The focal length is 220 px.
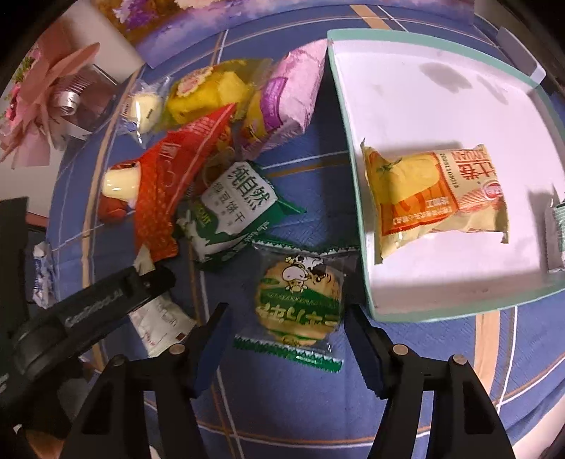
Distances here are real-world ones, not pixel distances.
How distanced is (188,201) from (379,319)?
0.445ft

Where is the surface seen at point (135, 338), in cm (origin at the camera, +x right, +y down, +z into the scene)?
(-15.7, 9.3, 17.2)

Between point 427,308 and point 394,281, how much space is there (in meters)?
0.027

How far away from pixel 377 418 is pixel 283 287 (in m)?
0.121

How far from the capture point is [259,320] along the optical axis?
0.119 metres

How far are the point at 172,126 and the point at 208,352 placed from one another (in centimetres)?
20.0

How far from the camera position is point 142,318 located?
147mm

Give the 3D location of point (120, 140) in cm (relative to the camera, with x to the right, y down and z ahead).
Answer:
(-24.5, -15.9, 22.0)

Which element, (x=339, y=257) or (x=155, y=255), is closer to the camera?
(x=339, y=257)

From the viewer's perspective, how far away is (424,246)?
0.114m

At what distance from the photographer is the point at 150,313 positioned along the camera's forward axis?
14.5cm

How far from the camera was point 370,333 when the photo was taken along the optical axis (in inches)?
3.25

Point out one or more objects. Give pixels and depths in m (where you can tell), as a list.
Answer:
- green-white biscuit bag [233, 215]: 0.124 m
- teal-rimmed white tray [357, 177]: 0.103 m
- round green biscuit packet [300, 304]: 0.112 m
- pink bouquet [46, 88]
- red bag [177, 166]: 0.109 m
- orange packet [438, 198]: 0.080 m

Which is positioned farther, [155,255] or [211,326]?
[155,255]

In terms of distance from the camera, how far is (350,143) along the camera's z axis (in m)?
0.103

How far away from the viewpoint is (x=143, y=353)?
0.167 metres

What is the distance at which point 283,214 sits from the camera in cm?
13.9

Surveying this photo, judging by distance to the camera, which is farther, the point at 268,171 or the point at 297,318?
the point at 268,171
